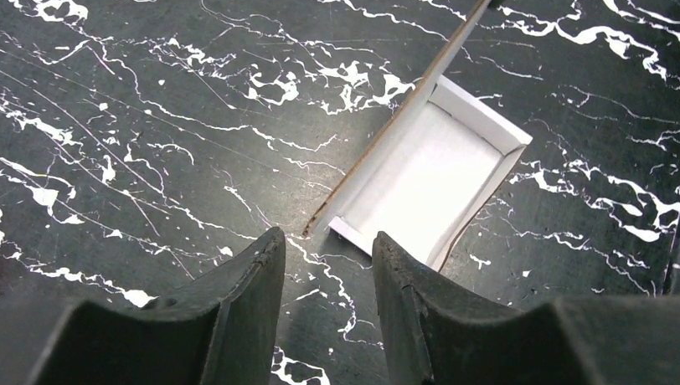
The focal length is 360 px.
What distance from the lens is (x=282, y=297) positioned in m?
0.255

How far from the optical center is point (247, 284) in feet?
0.289

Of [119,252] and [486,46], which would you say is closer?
[119,252]

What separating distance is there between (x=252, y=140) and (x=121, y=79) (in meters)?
0.119

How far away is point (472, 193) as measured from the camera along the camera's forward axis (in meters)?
0.274

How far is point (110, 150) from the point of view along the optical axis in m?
0.273

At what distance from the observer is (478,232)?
27.0 cm

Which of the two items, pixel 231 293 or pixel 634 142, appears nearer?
pixel 231 293

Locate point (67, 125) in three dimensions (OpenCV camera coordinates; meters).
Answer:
(-0.213, -0.053, 0.276)

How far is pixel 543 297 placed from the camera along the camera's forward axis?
0.262 metres

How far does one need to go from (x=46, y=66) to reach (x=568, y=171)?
0.423 meters

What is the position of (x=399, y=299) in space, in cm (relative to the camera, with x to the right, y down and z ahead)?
(1.4, 2.6, 8.8)

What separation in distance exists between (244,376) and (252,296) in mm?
18

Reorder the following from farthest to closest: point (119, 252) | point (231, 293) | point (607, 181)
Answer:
point (607, 181) → point (119, 252) → point (231, 293)

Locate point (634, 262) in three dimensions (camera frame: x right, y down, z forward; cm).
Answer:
(21.9, 5.2, 26.9)

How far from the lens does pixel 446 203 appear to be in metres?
0.271

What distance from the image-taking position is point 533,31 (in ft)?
1.009

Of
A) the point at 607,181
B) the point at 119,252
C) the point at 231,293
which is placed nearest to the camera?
the point at 231,293

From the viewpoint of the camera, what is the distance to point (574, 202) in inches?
10.92

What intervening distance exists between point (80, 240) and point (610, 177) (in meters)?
0.404

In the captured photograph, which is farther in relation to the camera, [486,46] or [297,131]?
[486,46]

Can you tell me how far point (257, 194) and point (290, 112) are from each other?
0.229 feet

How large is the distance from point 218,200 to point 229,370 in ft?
0.696
